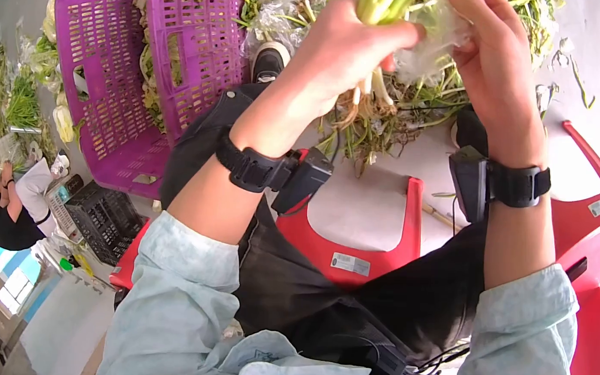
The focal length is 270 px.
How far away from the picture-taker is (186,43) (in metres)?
0.443

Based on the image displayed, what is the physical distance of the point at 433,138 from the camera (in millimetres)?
712

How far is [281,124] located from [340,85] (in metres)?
0.055

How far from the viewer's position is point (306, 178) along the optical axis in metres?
0.241

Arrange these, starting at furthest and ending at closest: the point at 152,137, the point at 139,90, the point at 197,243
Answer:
the point at 152,137 → the point at 139,90 → the point at 197,243

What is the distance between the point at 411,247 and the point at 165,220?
21.04 inches

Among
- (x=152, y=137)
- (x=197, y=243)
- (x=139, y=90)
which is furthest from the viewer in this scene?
(x=152, y=137)

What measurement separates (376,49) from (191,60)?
0.448 m

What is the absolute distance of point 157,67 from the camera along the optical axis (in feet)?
1.247

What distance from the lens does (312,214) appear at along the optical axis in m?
0.986

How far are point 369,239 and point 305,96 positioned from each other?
0.886 metres

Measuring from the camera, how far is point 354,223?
3.164ft

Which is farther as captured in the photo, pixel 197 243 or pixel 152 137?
pixel 152 137

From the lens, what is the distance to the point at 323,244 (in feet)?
1.708

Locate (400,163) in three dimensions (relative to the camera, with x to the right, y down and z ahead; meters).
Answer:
(0.316, -0.075, 0.791)

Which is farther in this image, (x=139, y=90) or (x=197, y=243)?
(x=139, y=90)

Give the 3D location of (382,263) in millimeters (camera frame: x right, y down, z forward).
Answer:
(167, 156, 506)

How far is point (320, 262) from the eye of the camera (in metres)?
0.483

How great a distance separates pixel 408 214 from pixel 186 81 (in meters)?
0.625

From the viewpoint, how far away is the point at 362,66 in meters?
0.180

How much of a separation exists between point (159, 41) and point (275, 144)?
35.0 centimetres

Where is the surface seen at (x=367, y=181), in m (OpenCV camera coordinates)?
(0.221, -0.018, 0.853)
